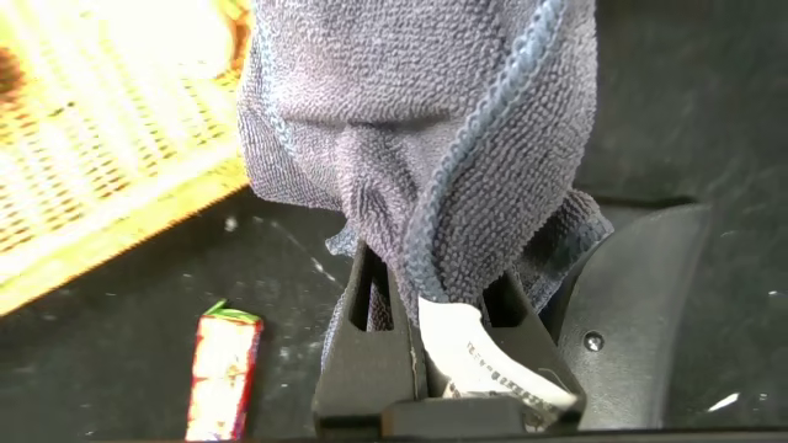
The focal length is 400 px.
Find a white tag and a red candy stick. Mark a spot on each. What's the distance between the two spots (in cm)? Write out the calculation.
White tag: at (485, 357), depth ≈ 6.8 cm
Red candy stick: at (224, 377), depth ≈ 21.5 cm
Difference in the image plane ≈ 12.2 cm
Depth difference = 21.5 - 6.8 = 14.7 cm
Distance = sqrt(difference in the image plane^2 + depth difference^2) = sqrt(12.2^2 + 14.7^2) = 19.1 cm
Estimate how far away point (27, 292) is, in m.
0.208
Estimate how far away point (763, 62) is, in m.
0.247
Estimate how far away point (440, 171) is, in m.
0.065
